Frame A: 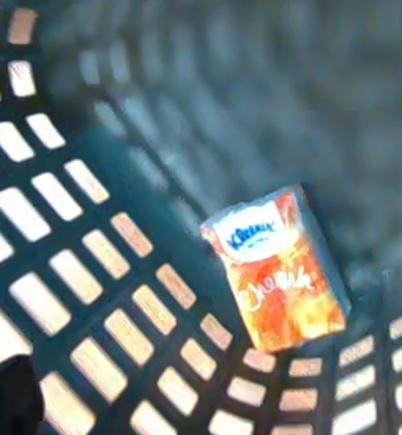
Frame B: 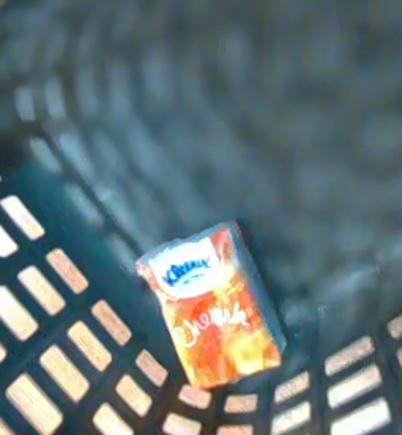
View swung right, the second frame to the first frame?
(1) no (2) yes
(1)
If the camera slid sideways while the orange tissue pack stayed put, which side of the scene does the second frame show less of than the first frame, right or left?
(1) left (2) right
(1)
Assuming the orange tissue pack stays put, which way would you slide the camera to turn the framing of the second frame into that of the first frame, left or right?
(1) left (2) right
(1)
